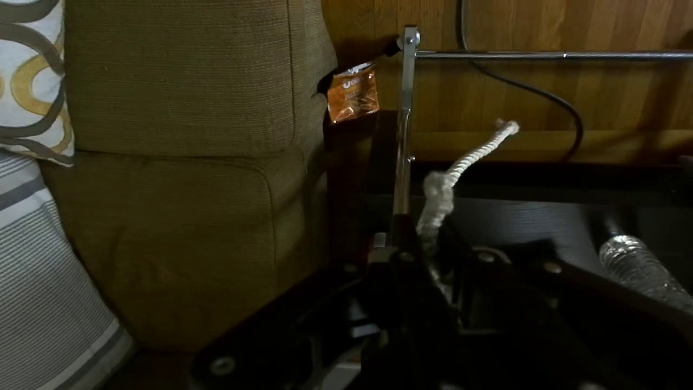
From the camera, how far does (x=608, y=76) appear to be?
3.011ft

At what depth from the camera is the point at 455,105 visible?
0.99 m

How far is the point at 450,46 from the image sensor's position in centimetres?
92.7

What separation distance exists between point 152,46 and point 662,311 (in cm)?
59.1

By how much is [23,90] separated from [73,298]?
45.0 centimetres

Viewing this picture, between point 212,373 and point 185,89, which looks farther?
point 185,89

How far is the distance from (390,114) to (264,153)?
490 mm

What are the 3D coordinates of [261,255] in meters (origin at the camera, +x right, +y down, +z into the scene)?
(-0.153, 0.104, 0.692)

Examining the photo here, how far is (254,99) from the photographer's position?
558 mm

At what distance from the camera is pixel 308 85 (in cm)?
63.0

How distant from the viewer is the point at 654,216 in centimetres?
58.8

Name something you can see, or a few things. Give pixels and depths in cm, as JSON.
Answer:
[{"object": "wooden floor", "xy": [612, 103], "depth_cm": 94.5}, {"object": "bottom rail", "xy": [514, 55], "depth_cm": 89.7}]

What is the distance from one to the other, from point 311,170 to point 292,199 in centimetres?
13.3

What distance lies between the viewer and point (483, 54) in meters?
0.90

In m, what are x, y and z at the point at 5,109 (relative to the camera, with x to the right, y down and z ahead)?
(-0.433, -0.109, 0.500)

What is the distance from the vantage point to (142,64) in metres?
0.54

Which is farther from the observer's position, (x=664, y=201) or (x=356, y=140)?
(x=356, y=140)

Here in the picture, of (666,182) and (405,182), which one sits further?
(666,182)
